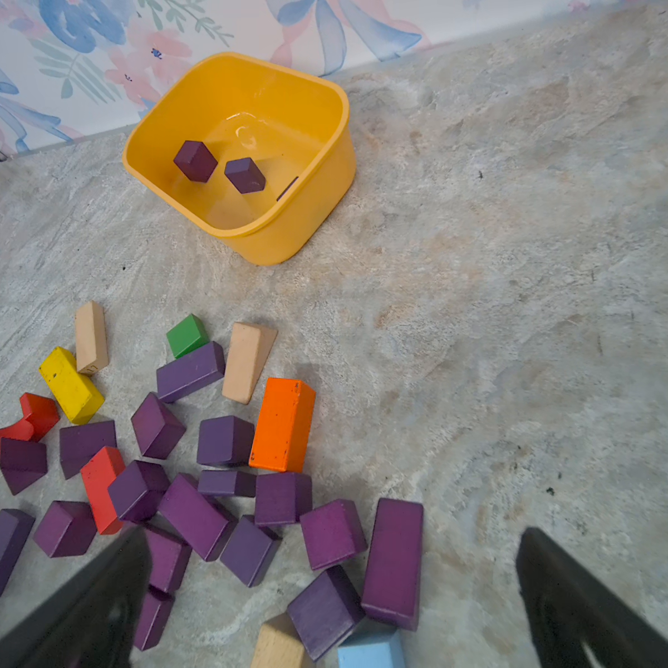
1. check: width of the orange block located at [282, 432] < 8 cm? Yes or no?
yes
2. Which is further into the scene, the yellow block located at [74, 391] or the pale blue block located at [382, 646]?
the yellow block
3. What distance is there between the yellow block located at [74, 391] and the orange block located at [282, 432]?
approximately 25.2 cm
